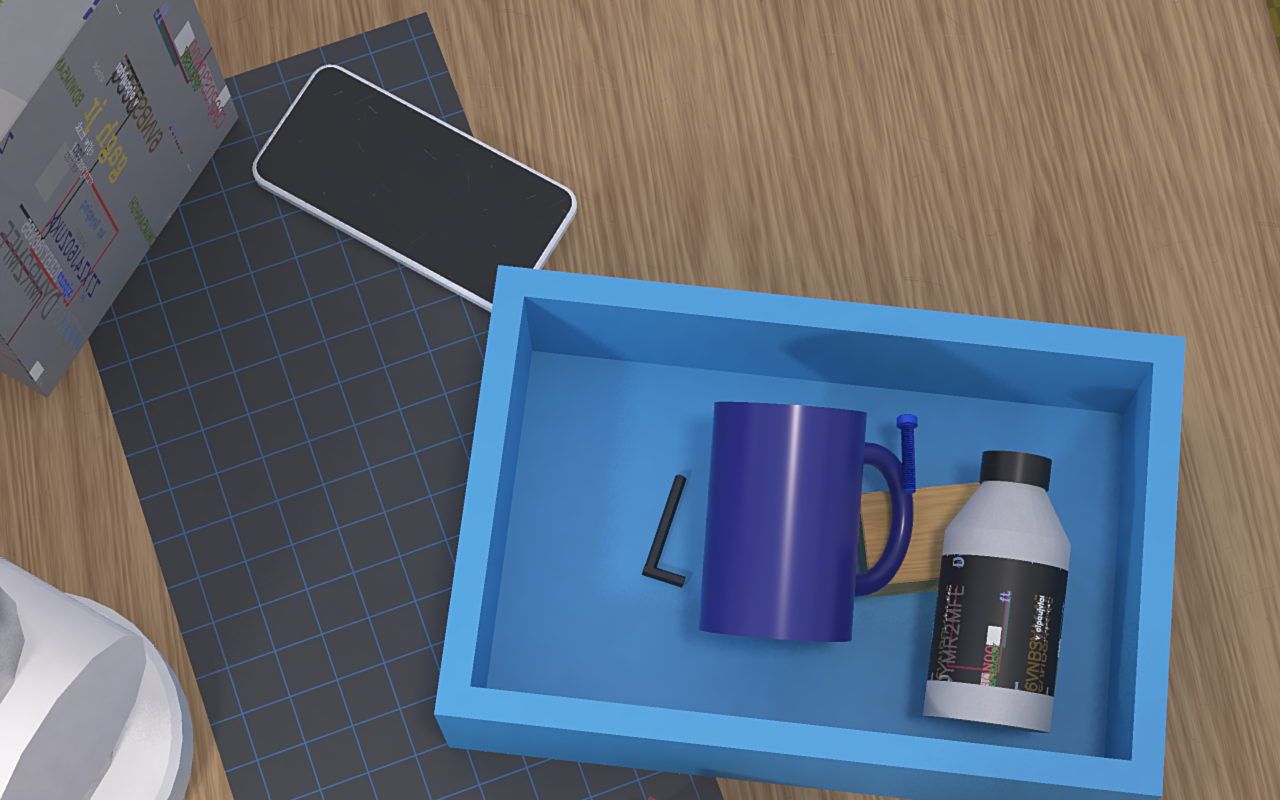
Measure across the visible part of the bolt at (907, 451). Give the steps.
Real size ≈ 3.5 cm
Edge pixels: (907, 414), (907, 493)
Size in the image = 493 - 414 = 79 px
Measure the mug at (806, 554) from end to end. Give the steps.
Real size ≈ 9.7 cm
Edge pixels: (801, 640), (817, 407)
Size in the image = √((817 - 801)² + (640 - 407)²) = 234 px
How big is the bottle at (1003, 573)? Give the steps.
Real size ≈ 11.8 cm
Edge pixels: (985, 726), (1018, 452)
Size in the image = √((1018 - 985)² + (726 - 452)²) = 276 px
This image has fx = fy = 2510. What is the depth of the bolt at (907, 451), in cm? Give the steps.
Distance from the camera = focal length · real size / size in the image = 2510 · 3.5 / 79 = 111.2 cm
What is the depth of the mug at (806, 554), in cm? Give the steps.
Distance from the camera = focal length · real size / size in the image = 2510 · 9.7 / 234 = 104.0 cm
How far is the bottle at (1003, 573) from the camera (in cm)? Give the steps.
Distance from the camera = focal length · real size / size in the image = 2510 · 11.8 / 276 = 107.3 cm
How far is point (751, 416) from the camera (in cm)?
104.5
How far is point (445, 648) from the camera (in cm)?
104.7
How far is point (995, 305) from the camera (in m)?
1.173
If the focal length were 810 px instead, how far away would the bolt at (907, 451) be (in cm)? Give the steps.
Distance from the camera = focal length · real size / size in the image = 810 · 3.5 / 79 = 35.9 cm
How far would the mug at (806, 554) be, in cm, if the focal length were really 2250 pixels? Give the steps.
Distance from the camera = focal length · real size / size in the image = 2250 · 9.7 / 234 = 93.3 cm
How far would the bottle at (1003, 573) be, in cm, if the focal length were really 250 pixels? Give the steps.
Distance from the camera = focal length · real size / size in the image = 250 · 11.8 / 276 = 10.7 cm
